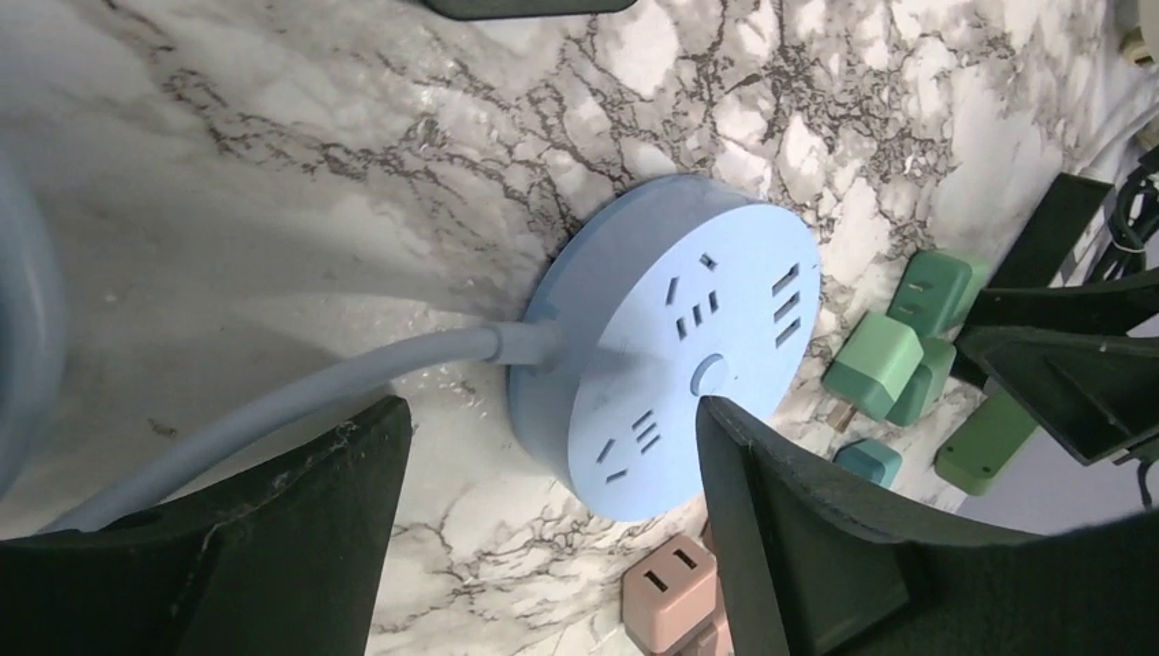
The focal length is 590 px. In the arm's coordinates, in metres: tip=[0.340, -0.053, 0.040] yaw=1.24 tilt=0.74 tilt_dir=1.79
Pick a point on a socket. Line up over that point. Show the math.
Socket: at (678, 294)
Going straight down, the gripper lands at: (550, 405)
Offset right in the picture ~ 0.036 m
Offset up in the picture ~ 0.023 m
Picture right, in the arm's axes = (cos(yaw), sin(yaw)) = (cos(1.24), sin(1.24)) = (0.325, 0.946)
Picture up, in the arm's axes = (-sin(yaw), cos(yaw)) = (-0.946, 0.325)
Move = offset right * picture right + offset up * picture up = 0.036 * (0.325, 0.946) + 0.023 * (-0.946, 0.325) = (-0.010, 0.042) m
Goal = tip + move = (0.340, -0.053) + (-0.010, 0.042) = (0.330, -0.011) m
Distance to move = sqrt((-0.010)**2 + 0.042**2) = 0.043 m
Lined up before moving (within 0.02 m)? 0.043 >= 0.02, so no
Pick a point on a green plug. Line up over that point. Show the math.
Green plug: at (879, 356)
Going straight down, the gripper lands at: (550, 405)
Offset right in the picture ~ 0.199 m
Offset up in the picture ~ -0.062 m (measured parallel to the ground, though from here the point appears above the landing spot)
Picture right, in the arm's axes = (cos(yaw), sin(yaw)) = (cos(1.24), sin(1.24)) = (0.325, 0.946)
Picture up, in the arm's axes = (-sin(yaw), cos(yaw)) = (-0.946, 0.325)
Move = offset right * picture right + offset up * picture up = 0.199 * (0.325, 0.946) + (-0.062) * (-0.946, 0.325) = (0.123, 0.168) m
Goal = tip + move = (0.340, -0.053) + (0.123, 0.168) = (0.463, 0.115) m
Distance to move = sqrt(0.123**2 + 0.168**2) = 0.208 m
Lined up before moving (within 0.02 m)? 0.208 >= 0.02, so no
